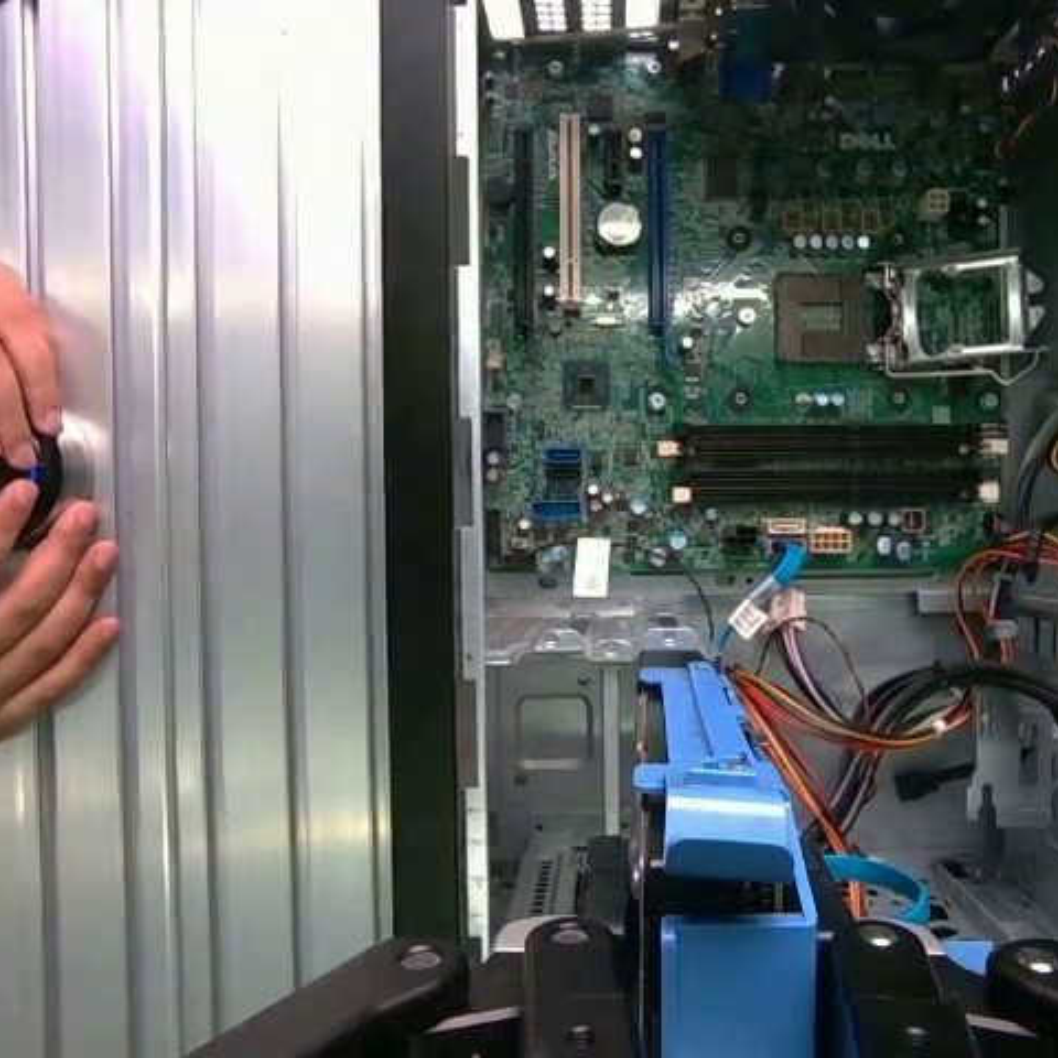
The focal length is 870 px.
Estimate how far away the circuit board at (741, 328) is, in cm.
40.8
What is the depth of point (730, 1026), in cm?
11.5
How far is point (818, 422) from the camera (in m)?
0.410
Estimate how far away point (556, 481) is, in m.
0.398
